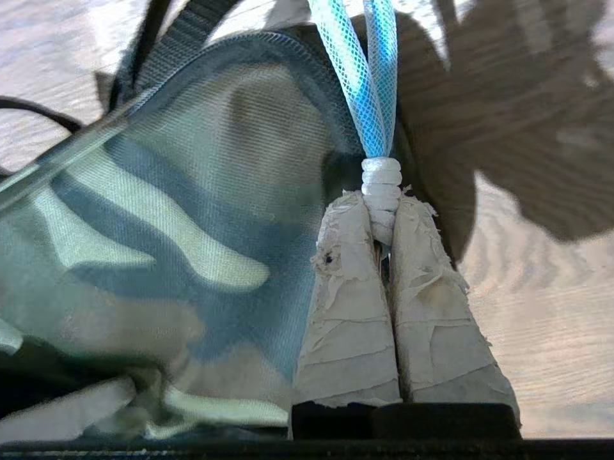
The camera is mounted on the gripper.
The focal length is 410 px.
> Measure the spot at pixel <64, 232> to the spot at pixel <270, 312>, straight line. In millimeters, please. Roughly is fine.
96 mm
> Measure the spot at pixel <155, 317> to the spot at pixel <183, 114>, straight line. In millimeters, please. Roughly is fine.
106 mm
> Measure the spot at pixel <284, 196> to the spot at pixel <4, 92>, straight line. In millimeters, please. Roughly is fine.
353 mm
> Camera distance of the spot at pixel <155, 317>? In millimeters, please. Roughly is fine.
198 mm
